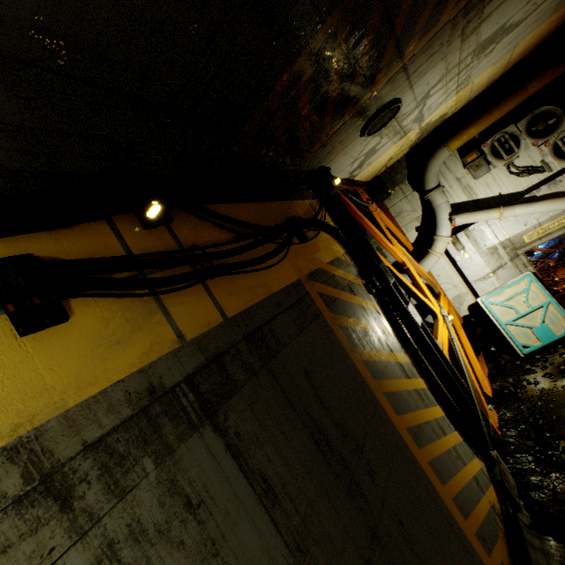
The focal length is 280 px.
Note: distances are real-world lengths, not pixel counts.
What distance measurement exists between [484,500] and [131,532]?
189 inches

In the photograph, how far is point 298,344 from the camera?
273 centimetres

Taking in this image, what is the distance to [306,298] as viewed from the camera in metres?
3.24

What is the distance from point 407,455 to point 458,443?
5.89ft

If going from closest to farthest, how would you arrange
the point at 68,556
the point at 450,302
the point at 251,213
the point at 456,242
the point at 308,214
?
the point at 68,556 < the point at 251,213 < the point at 308,214 < the point at 456,242 < the point at 450,302

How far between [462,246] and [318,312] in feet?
26.1

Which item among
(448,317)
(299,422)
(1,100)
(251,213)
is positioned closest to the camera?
(1,100)

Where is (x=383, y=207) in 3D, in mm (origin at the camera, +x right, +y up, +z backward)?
(3589, 2680, -10031)

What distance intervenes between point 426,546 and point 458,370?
740 centimetres

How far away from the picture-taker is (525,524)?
4441 mm

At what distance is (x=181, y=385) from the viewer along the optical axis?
1734mm

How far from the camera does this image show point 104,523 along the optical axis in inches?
47.6

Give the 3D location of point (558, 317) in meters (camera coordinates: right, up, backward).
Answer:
(7.80, -0.99, -7.99)

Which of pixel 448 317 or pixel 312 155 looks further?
pixel 448 317

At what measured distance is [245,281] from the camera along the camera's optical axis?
264 centimetres

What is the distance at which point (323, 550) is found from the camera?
186 cm

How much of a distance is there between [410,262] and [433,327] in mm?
2391

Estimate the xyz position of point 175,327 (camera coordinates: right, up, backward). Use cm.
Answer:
(-72, -30, -189)

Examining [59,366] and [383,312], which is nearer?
[59,366]

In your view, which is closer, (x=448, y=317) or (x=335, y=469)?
(x=335, y=469)

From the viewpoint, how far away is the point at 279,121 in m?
3.51

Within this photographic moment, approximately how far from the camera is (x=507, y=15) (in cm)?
452

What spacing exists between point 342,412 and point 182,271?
197 centimetres
